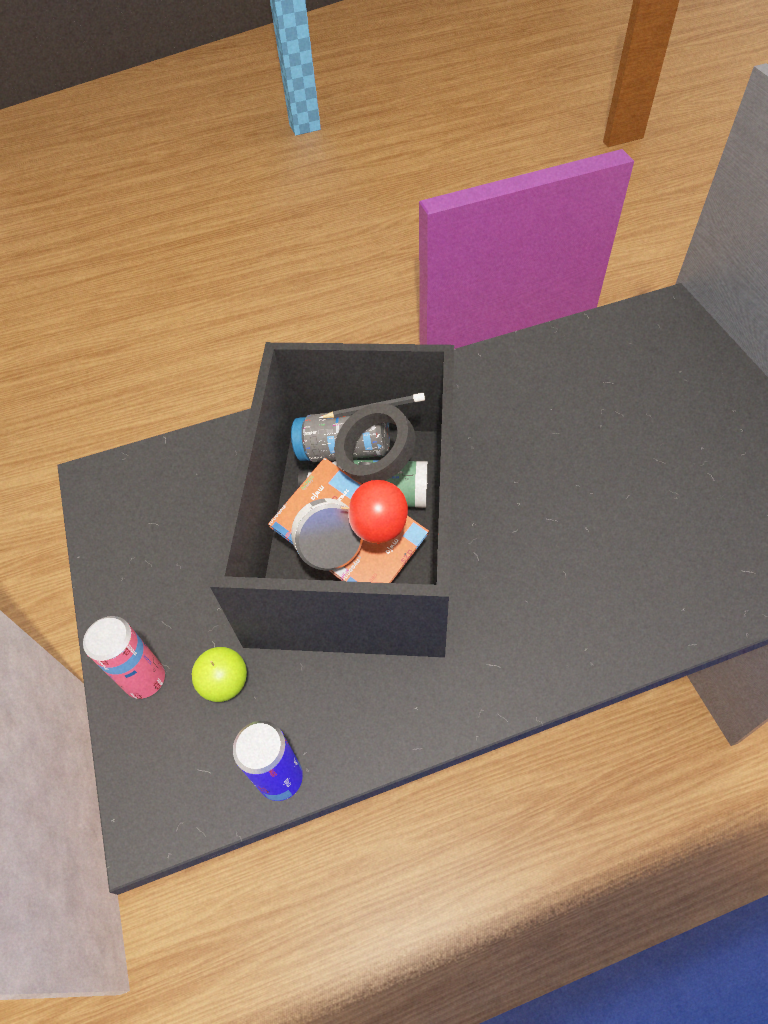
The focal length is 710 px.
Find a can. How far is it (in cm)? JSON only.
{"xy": [268, 760], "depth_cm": 70.6}
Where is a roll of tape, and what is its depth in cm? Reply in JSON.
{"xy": [363, 424], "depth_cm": 93.7}
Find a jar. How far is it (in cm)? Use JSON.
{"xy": [323, 436], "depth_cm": 96.7}
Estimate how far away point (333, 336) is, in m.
2.382
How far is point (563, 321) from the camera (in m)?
1.223
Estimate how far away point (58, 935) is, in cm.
117.8
